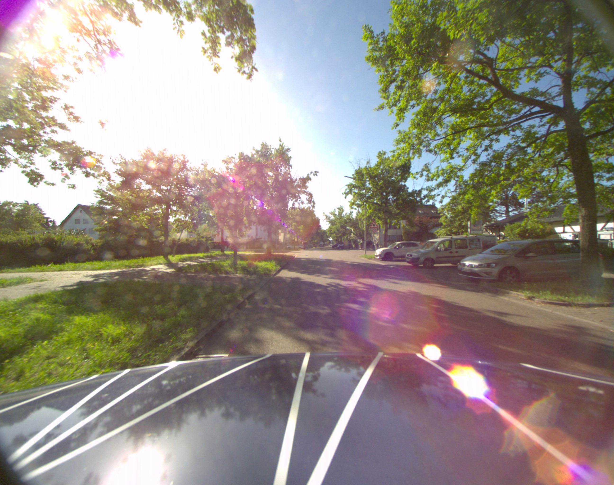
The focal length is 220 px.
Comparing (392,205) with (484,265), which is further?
(392,205)

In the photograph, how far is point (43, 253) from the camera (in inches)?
618

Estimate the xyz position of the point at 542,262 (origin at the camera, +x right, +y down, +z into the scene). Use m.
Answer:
(7.98, 0.60, 7.34)

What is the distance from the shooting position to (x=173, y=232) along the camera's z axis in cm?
2439

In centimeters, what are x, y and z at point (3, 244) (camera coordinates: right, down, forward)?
(-2017, -3, 1427)

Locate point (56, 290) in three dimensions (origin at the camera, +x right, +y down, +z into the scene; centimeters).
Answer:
(-803, 147, 689)

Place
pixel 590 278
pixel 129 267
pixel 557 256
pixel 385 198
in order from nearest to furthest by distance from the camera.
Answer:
1. pixel 590 278
2. pixel 557 256
3. pixel 129 267
4. pixel 385 198

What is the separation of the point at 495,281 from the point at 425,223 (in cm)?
3565

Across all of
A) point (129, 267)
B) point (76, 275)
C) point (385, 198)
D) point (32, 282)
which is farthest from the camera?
point (385, 198)

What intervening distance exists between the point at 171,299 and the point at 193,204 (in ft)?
39.7

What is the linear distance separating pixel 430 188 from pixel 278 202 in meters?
13.6

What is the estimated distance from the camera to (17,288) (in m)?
7.10

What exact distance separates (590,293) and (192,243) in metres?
36.7

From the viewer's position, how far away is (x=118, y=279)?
9.03m

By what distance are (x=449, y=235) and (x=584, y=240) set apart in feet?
80.2

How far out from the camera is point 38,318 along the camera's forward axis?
4.32 meters

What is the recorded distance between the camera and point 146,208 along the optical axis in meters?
15.4

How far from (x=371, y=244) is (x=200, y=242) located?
34.7m

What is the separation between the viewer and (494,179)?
826cm

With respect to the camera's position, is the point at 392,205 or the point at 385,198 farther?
the point at 392,205

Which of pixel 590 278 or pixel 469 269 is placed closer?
pixel 590 278

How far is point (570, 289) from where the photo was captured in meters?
6.39

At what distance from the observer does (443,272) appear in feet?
38.4
